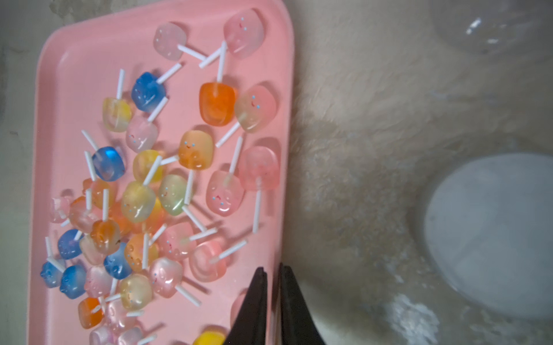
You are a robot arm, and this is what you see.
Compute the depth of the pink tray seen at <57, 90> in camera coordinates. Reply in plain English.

It's roughly 17.2cm from the lens.

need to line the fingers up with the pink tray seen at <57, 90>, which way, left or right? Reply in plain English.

Left, as far as I can tell.

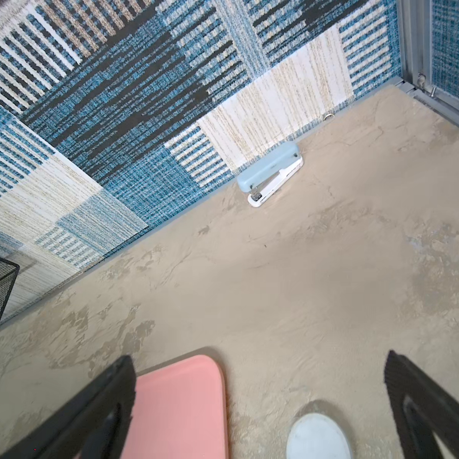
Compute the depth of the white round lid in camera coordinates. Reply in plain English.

It's roughly 21.5cm from the lens.

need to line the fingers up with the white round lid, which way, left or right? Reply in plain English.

Right, as far as I can tell.

